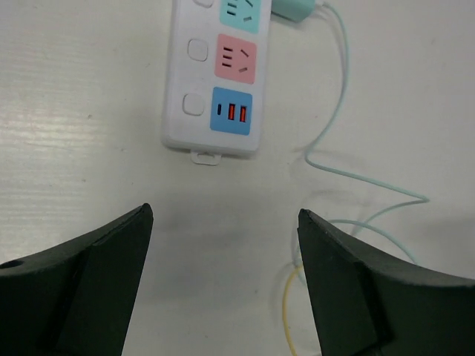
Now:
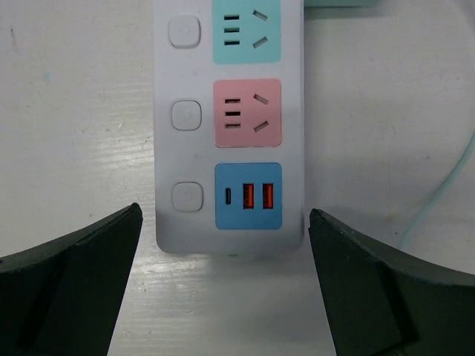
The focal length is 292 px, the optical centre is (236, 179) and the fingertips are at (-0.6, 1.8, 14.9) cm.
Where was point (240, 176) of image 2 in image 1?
[228, 97]
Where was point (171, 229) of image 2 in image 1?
[179, 124]
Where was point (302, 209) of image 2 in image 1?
[261, 126]
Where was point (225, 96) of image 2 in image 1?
[224, 45]
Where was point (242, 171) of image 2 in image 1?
[229, 95]
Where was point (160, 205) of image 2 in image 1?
[173, 107]
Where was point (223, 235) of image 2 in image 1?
[213, 134]
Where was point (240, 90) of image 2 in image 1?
[233, 44]
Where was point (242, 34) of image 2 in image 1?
[237, 10]
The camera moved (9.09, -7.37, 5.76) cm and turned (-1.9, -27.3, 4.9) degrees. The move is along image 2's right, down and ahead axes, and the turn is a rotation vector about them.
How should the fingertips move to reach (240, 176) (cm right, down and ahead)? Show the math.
Same point in image 1: (228, 97)
Lens distortion: small
Without the rotation = (228, 97) rotated by (1.9, 27.3, -4.9) degrees = (368, 72)
Parallax in x = 368 - 240 = 128 px
Pixels from centre = 368 - 236 = 132 px
Depth = (focal length * move right - pixels from centre * move ahead) / parallax = (292 * 9.09 - 132 * 5.76) / 128 = (2654.28 - 760.32) / 128 = 1893.96 / 128 = 14.8 cm
Right of the camera = (x - centre x) * depth / focal length = (240 - 236) * 14.8 / 292 = 0.2 cm
Down from the camera = (y - centre y) * depth / focal length = (176 - 179) * 14.8 / 292 = -0.2 cm
From the fingertips = (right, down, depth) - fingertips = (0.2, -0.2, 14.8) - (-0.6, 1.8, 14.9) = (0.8, -2.0, -0.1) cm
Between the fingers? maybe
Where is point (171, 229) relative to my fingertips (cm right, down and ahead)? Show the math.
Same point in image 1: (179, 124)
Lens distortion: small
Without the rotation = (179, 124) rotated by (1.9, 27.3, -4.9) degrees = (316, 112)
Parallax in x = 316 - 171 = 145 px
Pixels from centre = 316 - 236 = 80 px
Depth = (focal length * move right - pixels from centre * move ahead) / parallax = (292 * 9.09 - 80 * 5.76) / 145 = (2654.28 - 460.8) / 145 = 2193.48 / 145 = 15.1 cm
Right of the camera = (x - centre x) * depth / focal length = (171 - 236) * 15.1 / 292 = -3.4 cm
Down from the camera = (y - centre y) * depth / focal length = (229 - 179) * 15.1 / 292 = 2.6 cm
From the fingertips = (right, down, depth) - fingertips = (-3.4, 2.6, 15.1) - (-0.6, 1.8, 14.9) = (-2.8, 0.8, 0.2) cm
Between the fingers? maybe
